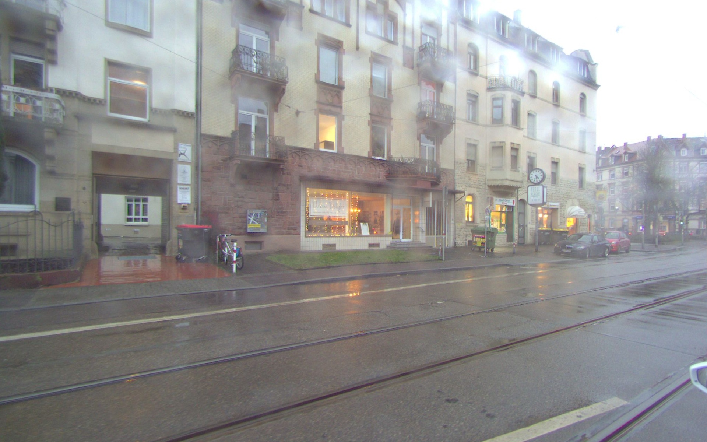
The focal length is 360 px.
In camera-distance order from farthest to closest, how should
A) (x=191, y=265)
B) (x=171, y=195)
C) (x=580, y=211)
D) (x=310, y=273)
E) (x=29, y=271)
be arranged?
(x=580, y=211) → (x=171, y=195) → (x=191, y=265) → (x=310, y=273) → (x=29, y=271)

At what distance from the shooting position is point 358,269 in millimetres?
12072

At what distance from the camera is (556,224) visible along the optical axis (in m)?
32.7

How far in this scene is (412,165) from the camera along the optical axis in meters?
22.7

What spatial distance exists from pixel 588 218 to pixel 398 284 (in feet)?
116

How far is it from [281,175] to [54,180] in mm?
8583

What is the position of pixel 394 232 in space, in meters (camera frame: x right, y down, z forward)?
(2.65, 0.63, 25.20)

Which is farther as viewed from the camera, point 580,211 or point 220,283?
point 580,211

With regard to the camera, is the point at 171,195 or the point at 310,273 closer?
the point at 310,273

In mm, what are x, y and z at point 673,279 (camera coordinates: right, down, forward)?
(9492, 1592, 10839)

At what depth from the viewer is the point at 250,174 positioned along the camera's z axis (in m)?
17.0

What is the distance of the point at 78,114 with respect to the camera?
42.7 ft

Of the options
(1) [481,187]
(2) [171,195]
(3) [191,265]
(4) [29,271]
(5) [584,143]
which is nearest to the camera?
(4) [29,271]

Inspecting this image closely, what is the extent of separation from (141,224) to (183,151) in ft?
76.6

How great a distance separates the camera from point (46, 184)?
495 inches

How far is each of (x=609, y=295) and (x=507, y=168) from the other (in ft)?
65.9

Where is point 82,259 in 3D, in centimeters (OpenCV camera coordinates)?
(-906, 112, 1199)

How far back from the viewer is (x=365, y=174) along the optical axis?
67.9 feet

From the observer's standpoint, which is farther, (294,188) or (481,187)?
(481,187)

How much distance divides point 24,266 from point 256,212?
914 cm

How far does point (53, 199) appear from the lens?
12.7m

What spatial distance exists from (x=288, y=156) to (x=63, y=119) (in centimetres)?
870

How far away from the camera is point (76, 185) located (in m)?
13.1
